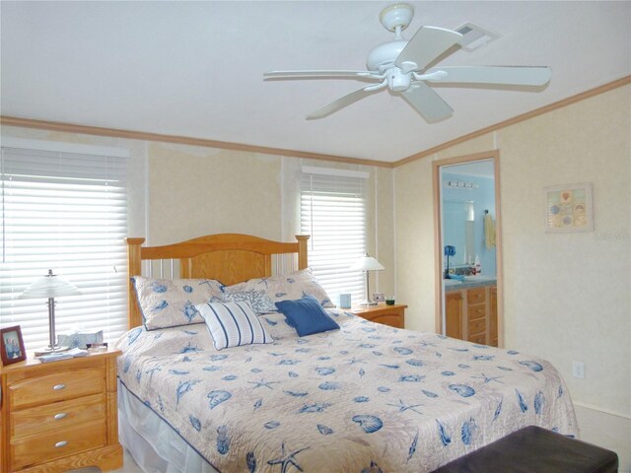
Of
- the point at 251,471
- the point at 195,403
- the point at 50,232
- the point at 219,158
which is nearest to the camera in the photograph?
the point at 251,471

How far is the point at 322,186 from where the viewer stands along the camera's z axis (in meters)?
4.56

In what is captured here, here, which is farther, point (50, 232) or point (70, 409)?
point (50, 232)

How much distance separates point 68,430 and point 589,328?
12.3 feet

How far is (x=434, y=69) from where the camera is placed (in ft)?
6.79

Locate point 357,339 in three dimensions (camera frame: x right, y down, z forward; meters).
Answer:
(0.28, 0.70, 3.07)

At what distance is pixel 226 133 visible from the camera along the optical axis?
12.2 feet

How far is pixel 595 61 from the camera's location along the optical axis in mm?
3043

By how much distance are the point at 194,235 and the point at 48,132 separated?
1.26m

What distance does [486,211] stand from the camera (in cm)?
602

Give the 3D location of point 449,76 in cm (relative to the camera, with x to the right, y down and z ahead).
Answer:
(59, -71, 202)

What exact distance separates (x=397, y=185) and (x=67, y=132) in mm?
3312

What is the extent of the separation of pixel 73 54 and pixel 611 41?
3.13 metres

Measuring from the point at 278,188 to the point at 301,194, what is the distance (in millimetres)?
256

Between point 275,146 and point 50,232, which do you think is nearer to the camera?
point 50,232

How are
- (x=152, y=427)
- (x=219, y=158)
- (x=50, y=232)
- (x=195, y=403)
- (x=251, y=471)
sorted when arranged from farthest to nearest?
1. (x=219, y=158)
2. (x=50, y=232)
3. (x=152, y=427)
4. (x=195, y=403)
5. (x=251, y=471)

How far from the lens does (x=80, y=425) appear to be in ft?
8.74

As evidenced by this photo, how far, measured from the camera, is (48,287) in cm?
271

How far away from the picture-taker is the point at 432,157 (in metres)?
4.75

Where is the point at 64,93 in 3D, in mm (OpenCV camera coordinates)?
(-1524, -871, 2758)

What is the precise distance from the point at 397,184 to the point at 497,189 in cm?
121

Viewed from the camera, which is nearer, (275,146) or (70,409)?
(70,409)

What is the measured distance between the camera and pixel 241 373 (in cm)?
232
